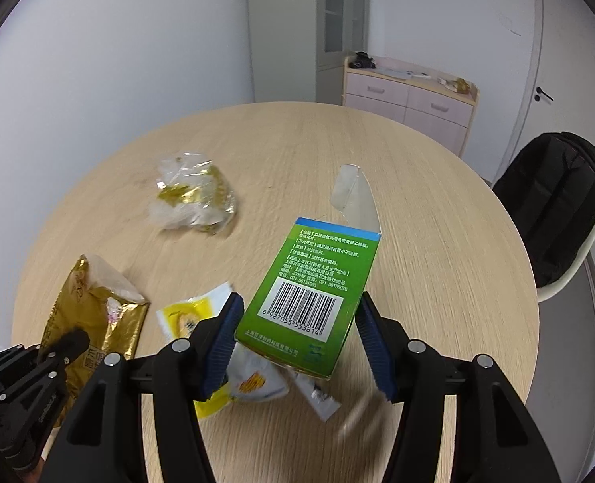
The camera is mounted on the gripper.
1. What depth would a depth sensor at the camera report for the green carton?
0.110 metres
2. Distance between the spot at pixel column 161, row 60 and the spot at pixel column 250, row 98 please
0.629 metres
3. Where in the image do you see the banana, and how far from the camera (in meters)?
banana not visible
